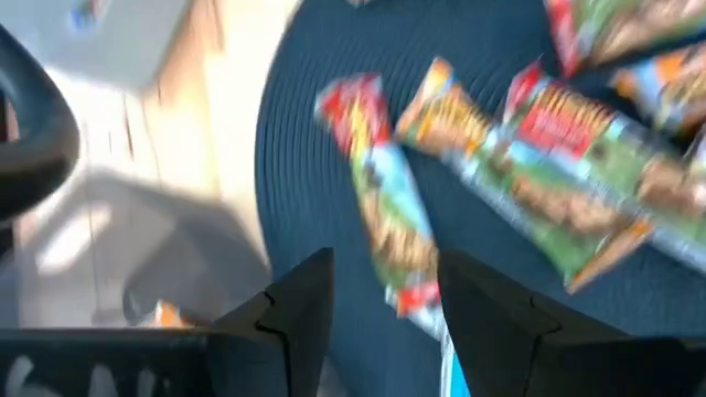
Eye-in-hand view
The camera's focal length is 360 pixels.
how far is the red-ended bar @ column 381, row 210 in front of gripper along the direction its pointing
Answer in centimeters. 7 cm
